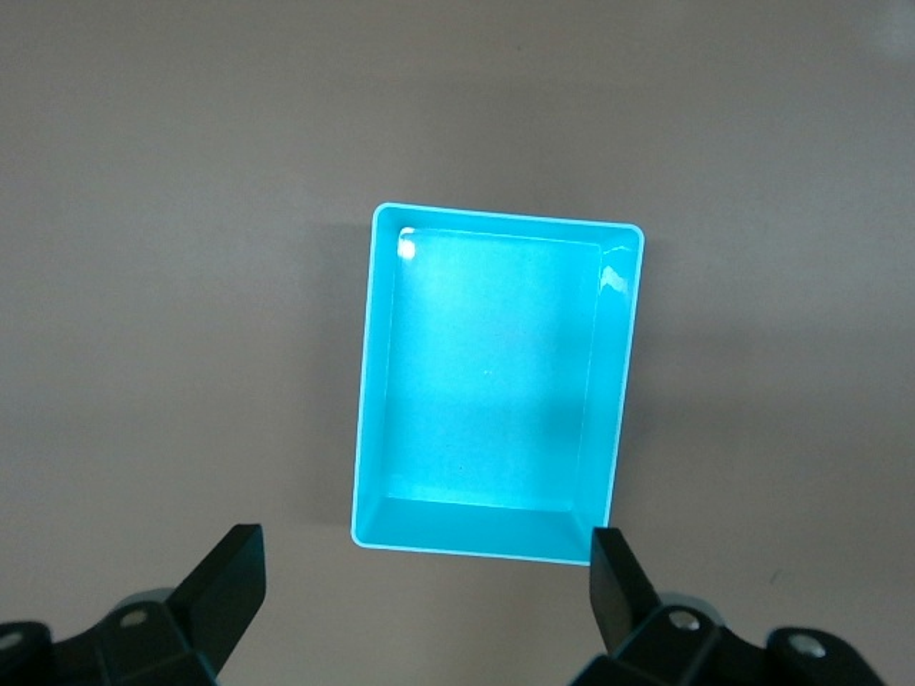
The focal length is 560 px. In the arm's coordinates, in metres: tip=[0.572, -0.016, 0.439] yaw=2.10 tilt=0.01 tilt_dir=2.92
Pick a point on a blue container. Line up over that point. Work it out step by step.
Blue container: at (501, 315)
Going straight down, the gripper lands at: (450, 374)
Offset right in the image ≈ 0.056 m
Offset up in the image ≈ 0.064 m
Image right, in the arm's axes = (cos(yaw), sin(yaw)) = (cos(2.10), sin(2.10)) = (-0.505, 0.863)
Image up, in the arm's axes = (-sin(yaw), cos(yaw)) = (-0.863, -0.505)
Move = offset right · image right + offset up · image up = 0.056 · (-0.505, 0.863) + 0.064 · (-0.863, -0.505) = (-0.084, 0.016) m
Goal = tip + move = (0.572, -0.016) + (-0.084, 0.016) = (0.488, 0.000) m
Length of the move = √((-0.084)² + 0.016²) = 0.086 m
Lined up before moving (within 0.02 m)? 0.086 ≥ 0.02, so no
